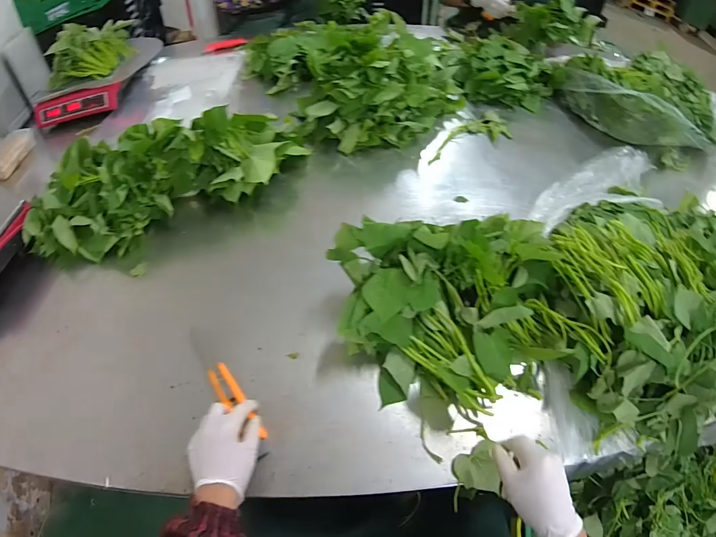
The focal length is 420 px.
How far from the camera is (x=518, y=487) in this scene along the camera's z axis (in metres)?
0.345

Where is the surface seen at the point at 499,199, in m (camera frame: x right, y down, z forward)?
(0.266, -0.134, 0.745)

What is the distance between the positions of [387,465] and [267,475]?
15.2 cm

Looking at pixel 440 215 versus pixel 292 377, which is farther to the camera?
pixel 440 215

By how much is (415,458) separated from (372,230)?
0.960ft

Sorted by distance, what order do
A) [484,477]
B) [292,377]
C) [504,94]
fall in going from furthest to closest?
[504,94] → [292,377] → [484,477]

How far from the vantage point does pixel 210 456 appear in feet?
1.332

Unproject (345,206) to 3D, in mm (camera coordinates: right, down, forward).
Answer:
(-22, -110, 724)

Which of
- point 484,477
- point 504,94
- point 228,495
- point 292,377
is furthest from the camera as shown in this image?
point 504,94

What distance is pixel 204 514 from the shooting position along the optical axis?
357 millimetres

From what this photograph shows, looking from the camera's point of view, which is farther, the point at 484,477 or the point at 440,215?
the point at 440,215

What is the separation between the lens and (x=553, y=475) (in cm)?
33.2

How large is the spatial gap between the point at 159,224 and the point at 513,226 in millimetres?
607

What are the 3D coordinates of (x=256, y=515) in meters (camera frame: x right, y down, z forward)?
(-0.151, 0.355, 0.511)

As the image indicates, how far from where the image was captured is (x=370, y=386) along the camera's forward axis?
53.6 cm

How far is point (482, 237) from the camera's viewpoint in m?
0.536

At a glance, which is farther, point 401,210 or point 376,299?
point 401,210

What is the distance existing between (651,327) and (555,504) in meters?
0.267

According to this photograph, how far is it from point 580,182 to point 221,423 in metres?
0.769

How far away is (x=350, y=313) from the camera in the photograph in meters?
0.513

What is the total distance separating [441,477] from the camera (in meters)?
0.464

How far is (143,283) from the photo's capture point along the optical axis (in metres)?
0.633

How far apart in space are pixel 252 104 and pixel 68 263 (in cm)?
56.3
